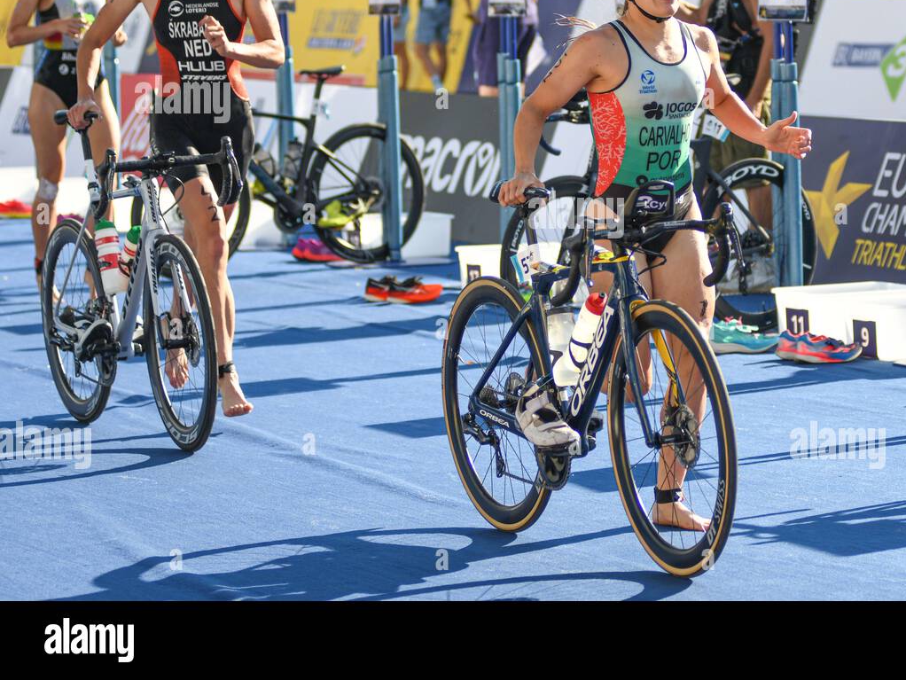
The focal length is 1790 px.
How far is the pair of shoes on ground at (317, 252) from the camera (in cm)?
1318.8
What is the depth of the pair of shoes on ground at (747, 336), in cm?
973.4
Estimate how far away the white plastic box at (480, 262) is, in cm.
1130.5
